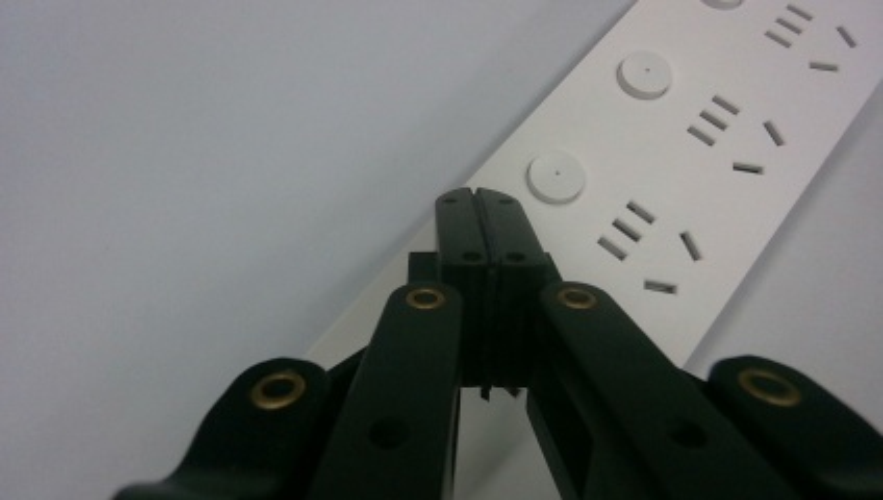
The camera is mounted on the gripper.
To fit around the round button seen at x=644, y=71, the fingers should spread 14 millimeters.
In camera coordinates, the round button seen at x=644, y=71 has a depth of 126 millimeters.
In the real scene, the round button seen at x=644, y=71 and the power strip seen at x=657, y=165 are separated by 28 millimeters, point to point.
